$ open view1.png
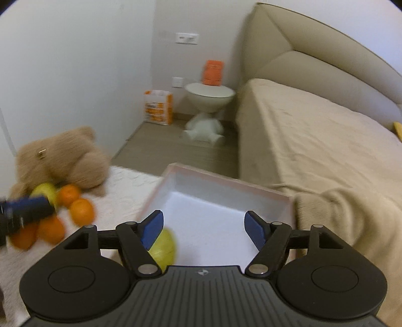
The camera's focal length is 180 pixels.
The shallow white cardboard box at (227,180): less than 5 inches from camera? no
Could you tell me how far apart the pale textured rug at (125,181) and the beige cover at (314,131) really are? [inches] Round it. around 24 inches
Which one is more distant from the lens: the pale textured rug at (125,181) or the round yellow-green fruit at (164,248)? the pale textured rug
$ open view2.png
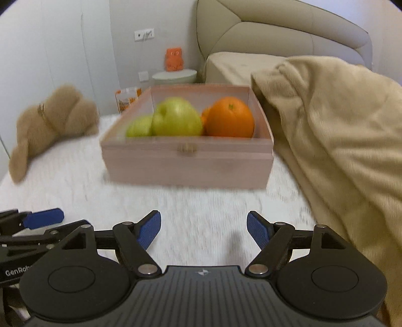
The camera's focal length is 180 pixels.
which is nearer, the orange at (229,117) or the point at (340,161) the point at (340,161)
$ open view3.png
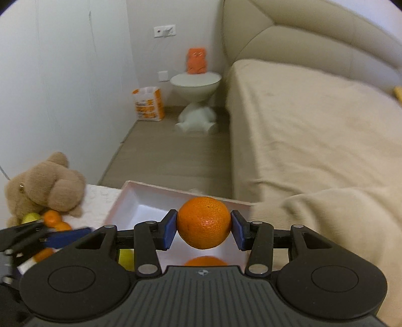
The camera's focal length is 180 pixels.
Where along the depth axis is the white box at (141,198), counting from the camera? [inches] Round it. around 12 inches
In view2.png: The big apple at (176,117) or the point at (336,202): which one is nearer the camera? the point at (336,202)
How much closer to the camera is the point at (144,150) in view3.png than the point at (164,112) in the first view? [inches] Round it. 8 inches
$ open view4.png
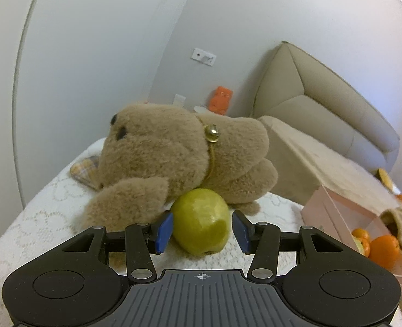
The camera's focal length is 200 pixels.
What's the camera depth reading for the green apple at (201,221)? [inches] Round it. around 6 inches
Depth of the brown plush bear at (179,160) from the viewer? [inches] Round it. around 7 inches
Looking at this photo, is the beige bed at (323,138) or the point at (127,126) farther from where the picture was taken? the beige bed at (323,138)
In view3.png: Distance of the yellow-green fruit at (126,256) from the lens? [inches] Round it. around 8 inches
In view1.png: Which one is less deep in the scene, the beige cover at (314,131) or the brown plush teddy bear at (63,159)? the brown plush teddy bear
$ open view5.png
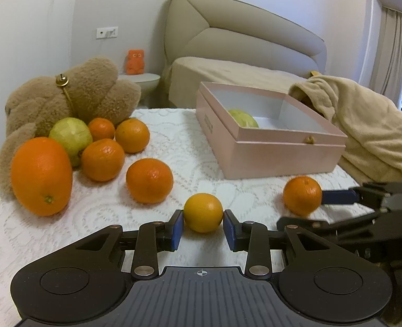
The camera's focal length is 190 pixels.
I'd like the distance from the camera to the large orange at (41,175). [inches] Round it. around 5 inches
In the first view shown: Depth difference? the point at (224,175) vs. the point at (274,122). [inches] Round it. around 23 inches
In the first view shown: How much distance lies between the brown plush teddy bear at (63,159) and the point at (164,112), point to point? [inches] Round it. around 52 inches
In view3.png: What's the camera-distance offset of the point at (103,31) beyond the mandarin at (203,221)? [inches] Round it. around 28 inches
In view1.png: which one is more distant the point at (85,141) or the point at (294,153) the point at (294,153)
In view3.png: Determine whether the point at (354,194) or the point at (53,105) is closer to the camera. the point at (354,194)
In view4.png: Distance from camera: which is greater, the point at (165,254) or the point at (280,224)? the point at (280,224)
